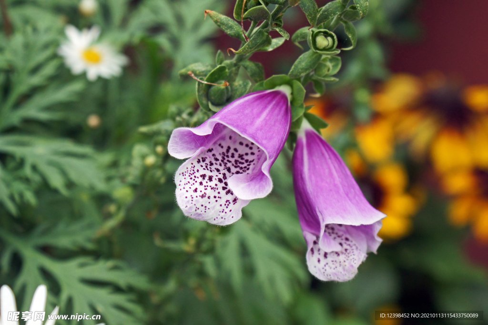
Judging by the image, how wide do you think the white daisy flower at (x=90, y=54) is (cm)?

3.1 centimetres.

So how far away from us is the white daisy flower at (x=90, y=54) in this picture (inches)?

14.6 inches.

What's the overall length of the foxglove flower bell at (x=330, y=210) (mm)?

54 millimetres.

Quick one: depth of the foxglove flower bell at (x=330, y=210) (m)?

0.249 metres.

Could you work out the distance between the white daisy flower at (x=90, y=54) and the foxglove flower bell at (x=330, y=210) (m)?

0.172 metres.

